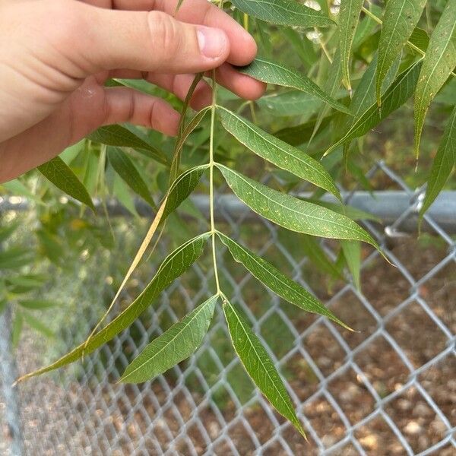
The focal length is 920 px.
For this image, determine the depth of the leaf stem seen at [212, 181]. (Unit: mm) 374
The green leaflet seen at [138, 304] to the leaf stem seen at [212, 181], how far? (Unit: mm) 61
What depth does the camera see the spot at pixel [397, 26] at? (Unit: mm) 329
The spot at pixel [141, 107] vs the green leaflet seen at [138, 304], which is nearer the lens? green leaflet seen at [138, 304]
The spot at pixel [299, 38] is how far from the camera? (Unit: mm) 557
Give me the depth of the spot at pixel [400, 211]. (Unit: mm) 496
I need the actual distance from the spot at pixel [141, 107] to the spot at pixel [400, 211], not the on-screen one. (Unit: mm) 158
